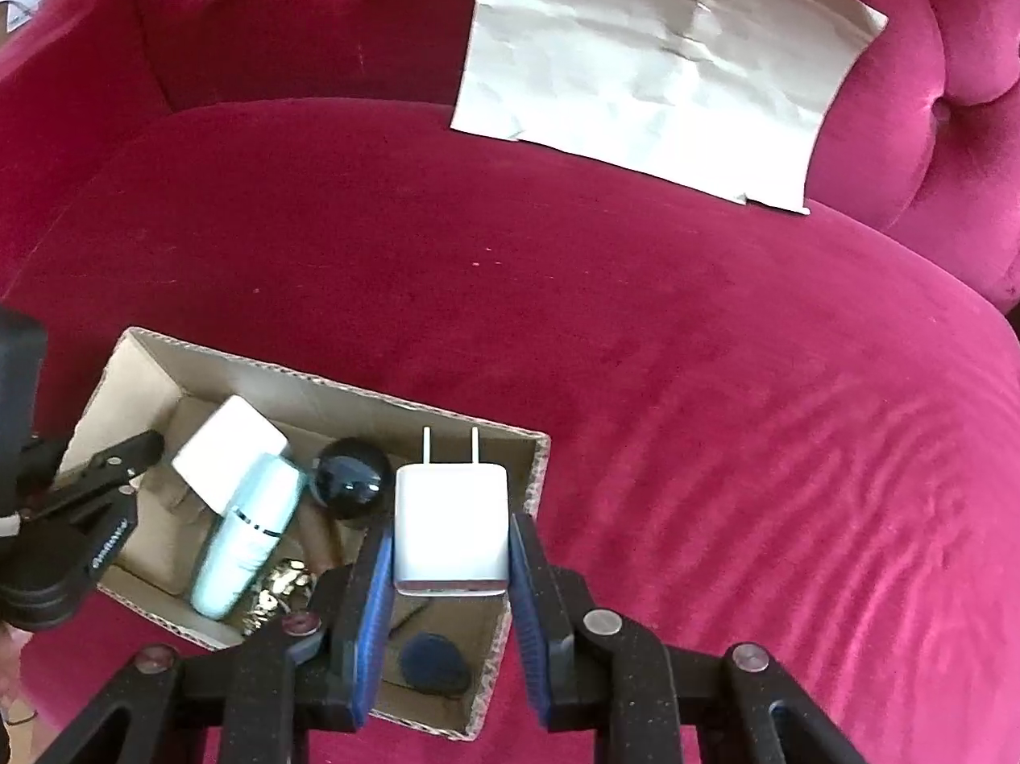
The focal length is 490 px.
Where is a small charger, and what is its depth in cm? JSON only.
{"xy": [449, 509], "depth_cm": 11.2}
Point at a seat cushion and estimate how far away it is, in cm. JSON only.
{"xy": [794, 428], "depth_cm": 23.1}
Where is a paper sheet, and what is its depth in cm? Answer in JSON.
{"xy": [632, 36], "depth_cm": 28.8}
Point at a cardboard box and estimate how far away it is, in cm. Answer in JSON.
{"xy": [159, 382], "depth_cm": 23.4}
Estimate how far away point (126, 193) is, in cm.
34.6
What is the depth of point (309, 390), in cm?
20.5
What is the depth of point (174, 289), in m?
0.293
